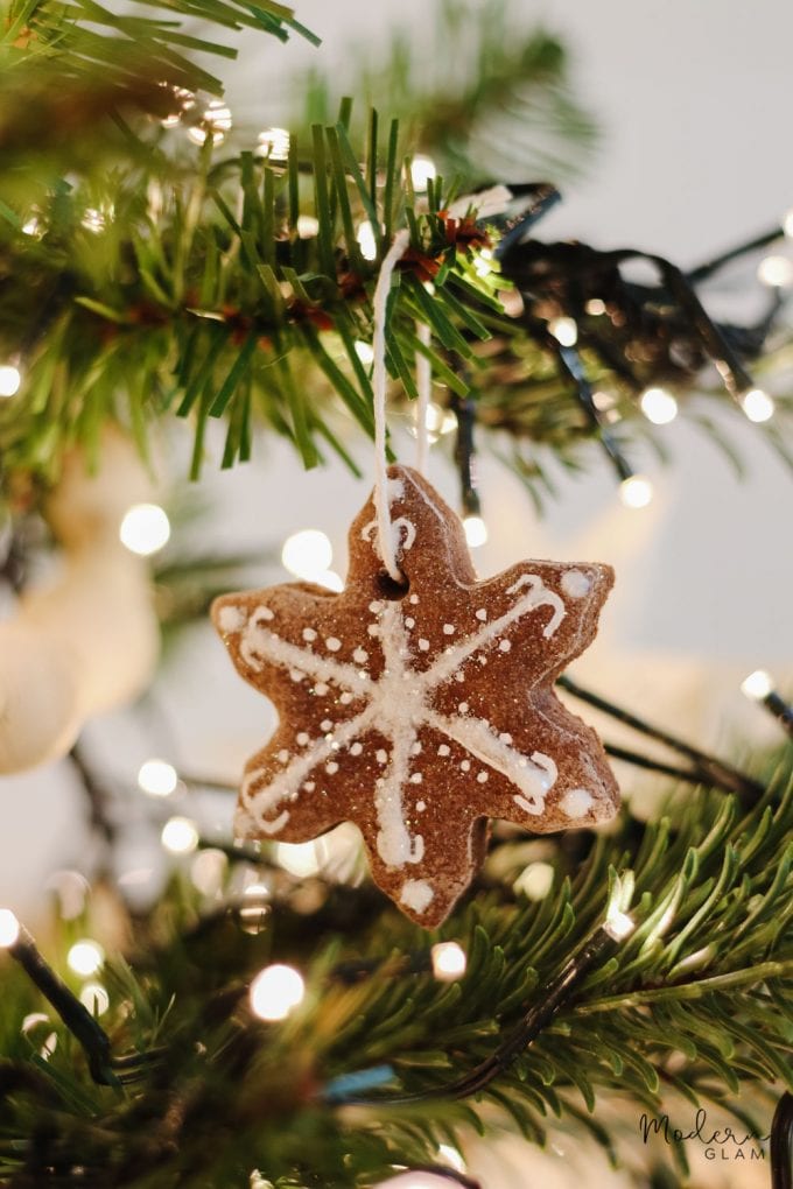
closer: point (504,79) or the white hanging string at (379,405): white hanging string at (379,405)
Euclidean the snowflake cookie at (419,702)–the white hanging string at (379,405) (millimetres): 50
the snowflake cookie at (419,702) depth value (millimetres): 267
